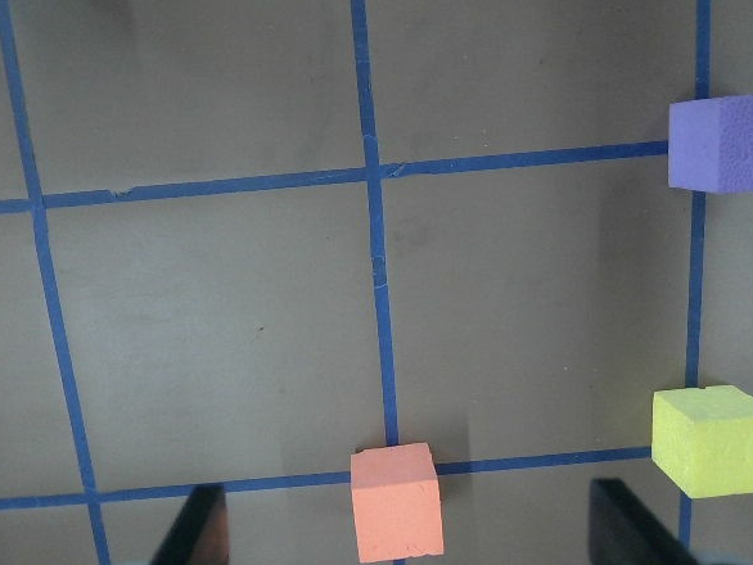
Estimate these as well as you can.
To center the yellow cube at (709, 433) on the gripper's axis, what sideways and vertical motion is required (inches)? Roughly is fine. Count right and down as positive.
+9, +3
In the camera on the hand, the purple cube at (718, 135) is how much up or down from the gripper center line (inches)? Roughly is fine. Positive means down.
-5
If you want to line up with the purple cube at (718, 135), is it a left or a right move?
right
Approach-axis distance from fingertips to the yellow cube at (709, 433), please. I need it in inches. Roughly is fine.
10
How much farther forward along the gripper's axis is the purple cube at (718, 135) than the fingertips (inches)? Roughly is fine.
9
